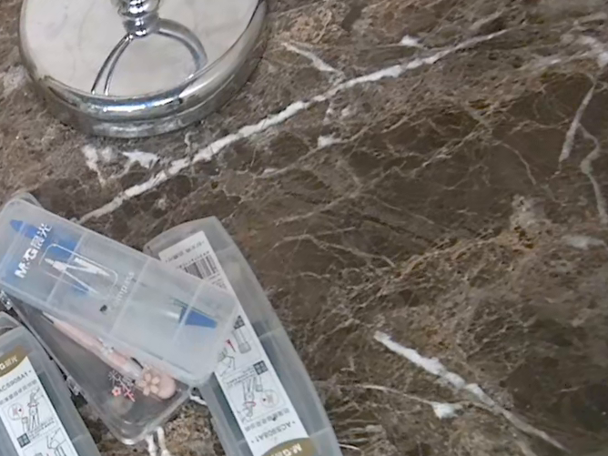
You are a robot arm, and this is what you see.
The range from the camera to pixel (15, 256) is 27 cm.
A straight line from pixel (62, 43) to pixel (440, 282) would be 23 cm long.
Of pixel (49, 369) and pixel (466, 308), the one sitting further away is pixel (466, 308).
